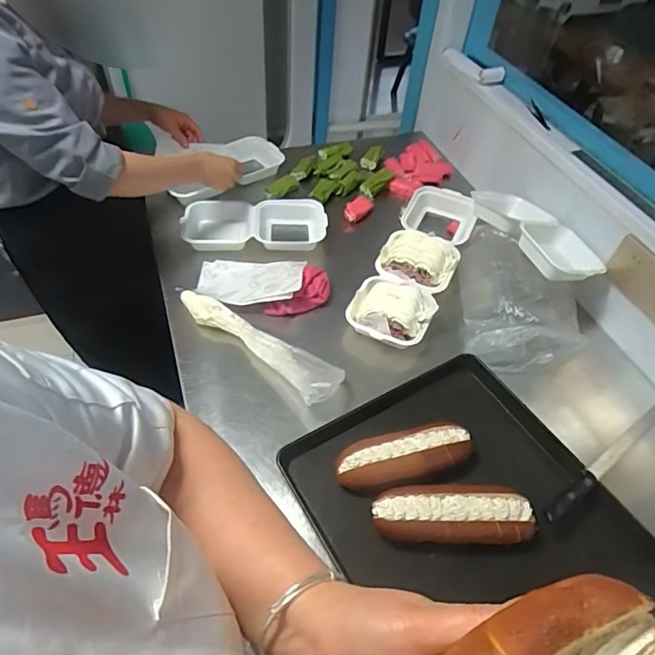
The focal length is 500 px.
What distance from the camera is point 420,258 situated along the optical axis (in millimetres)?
926

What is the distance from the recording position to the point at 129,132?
3.099 ft

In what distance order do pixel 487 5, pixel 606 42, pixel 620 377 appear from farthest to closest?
1. pixel 606 42
2. pixel 487 5
3. pixel 620 377

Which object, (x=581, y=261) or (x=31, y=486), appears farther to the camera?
(x=581, y=261)

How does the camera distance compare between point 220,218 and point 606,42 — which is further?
point 606,42

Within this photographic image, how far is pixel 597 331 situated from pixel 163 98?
92.4cm

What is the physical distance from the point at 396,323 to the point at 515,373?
0.779ft

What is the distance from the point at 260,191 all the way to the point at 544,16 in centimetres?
137.8

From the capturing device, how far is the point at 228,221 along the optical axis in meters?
1.010

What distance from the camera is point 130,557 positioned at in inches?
9.76

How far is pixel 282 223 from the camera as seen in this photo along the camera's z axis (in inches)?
40.22

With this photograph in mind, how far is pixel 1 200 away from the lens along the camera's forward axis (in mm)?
797

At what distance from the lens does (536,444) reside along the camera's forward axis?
79.2cm

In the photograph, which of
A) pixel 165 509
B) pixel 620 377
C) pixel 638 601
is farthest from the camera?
pixel 620 377

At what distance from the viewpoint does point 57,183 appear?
74.1 centimetres

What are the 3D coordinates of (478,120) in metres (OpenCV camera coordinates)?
(0.349, -0.476, 1.149)

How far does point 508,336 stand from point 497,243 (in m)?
0.205

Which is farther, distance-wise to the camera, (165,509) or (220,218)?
(220,218)

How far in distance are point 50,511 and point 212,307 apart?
633 millimetres

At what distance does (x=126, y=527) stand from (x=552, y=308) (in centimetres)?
88.9

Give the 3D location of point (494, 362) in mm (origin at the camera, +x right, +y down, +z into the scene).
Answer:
(290, 61, 867)

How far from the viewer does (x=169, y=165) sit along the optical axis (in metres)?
0.739

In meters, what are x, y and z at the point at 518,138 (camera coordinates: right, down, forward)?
(0.440, -0.435, 1.148)
